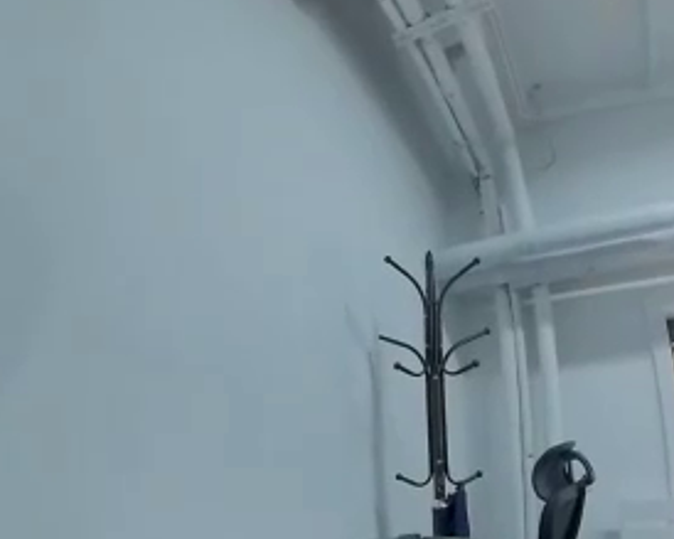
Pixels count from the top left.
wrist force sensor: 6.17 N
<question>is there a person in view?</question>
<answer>no, there's nobody in view.</answer>
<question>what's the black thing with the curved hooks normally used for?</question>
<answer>hanging coats and hats</answer>
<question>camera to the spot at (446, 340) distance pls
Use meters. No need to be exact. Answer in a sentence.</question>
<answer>The distance between the lens and the spot at (446, 340) is 1.8m.</answer>
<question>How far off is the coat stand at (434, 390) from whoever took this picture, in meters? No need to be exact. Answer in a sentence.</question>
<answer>From the viewpoint of this photo, the coat stand at (434, 390) is 1.0m away.</answer>
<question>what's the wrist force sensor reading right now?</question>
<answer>6.17 N</answer>
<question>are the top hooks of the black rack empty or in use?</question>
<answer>empty</answer>
